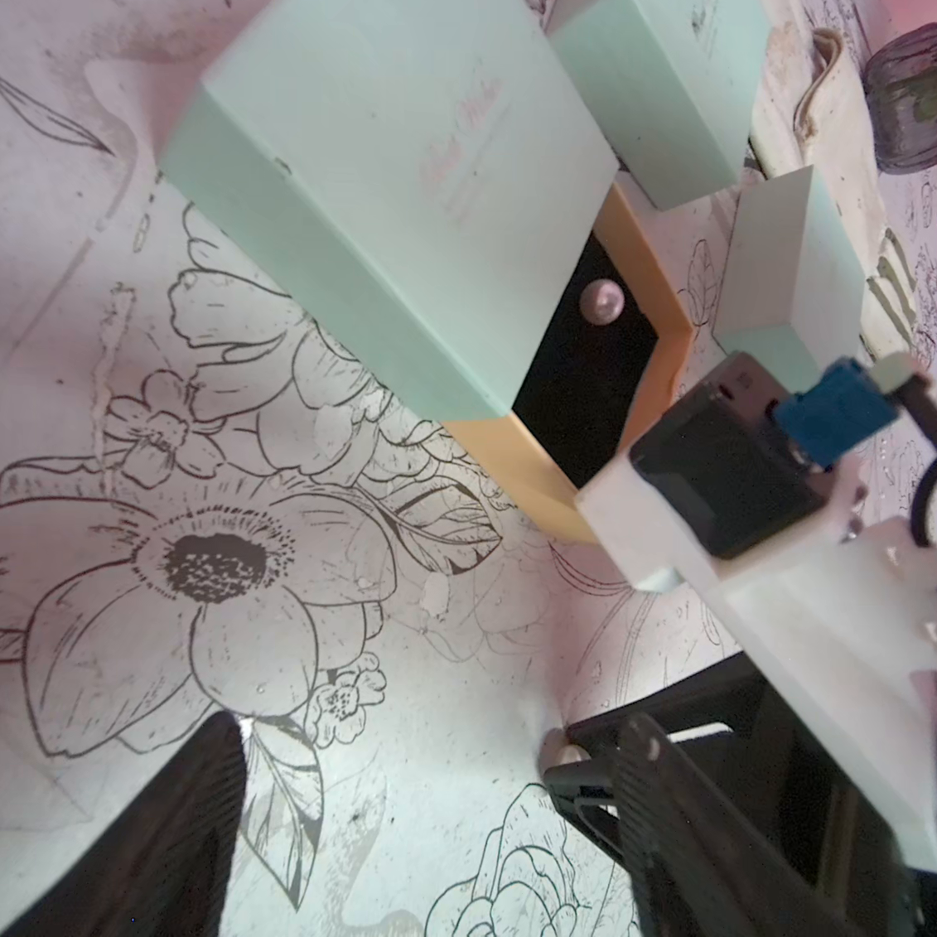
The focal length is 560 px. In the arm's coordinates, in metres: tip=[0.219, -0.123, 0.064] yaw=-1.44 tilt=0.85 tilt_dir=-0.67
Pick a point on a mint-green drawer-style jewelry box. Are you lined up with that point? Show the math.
Mint-green drawer-style jewelry box: pixel (386, 144)
Where the gripper would land if lowered straight down: (285, 662)
Gap right in the picture: about 0.002 m
Gap up in the picture: about 0.110 m
Picture right, in the arm's axes = (cos(yaw), sin(yaw)) = (cos(-1.44), sin(-1.44)) = (0.130, -0.991)
Picture up, in the arm's axes = (-sin(yaw), cos(yaw)) = (0.991, 0.130)
Move = gap right * picture right + gap up * picture up = 0.002 * (0.130, -0.991) + 0.110 * (0.991, 0.130) = (0.109, 0.012) m
New position = tip + move = (0.219, -0.123) + (0.109, 0.012) = (0.328, -0.111) m
Distance to move = sqrt(0.109^2 + 0.012^2) = 0.110 m
Lined up (within 0.02 m)? 0.110 >= 0.02, so no
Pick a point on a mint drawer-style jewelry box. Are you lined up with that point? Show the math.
Mint drawer-style jewelry box: pixel (662, 23)
Where the gripper would land if lowered straight down: (285, 662)
Gap right in the picture: about 0.117 m
Gap up in the picture: about 0.192 m
Picture right, in the arm's axes = (cos(yaw), sin(yaw)) = (cos(-1.44), sin(-1.44)) = (0.130, -0.991)
Picture up, in the arm's axes = (-sin(yaw), cos(yaw)) = (0.991, 0.130)
Move = gap right * picture right + gap up * picture up = 0.117 * (0.130, -0.991) + 0.192 * (0.991, 0.130) = (0.205, -0.091) m
New position = tip + move = (0.219, -0.123) + (0.205, -0.091) = (0.424, -0.214) m
Distance to move = sqrt(0.205^2 + (-0.091)^2) = 0.224 m
Lined up (within 0.02 m)? 0.224 >= 0.02, so no
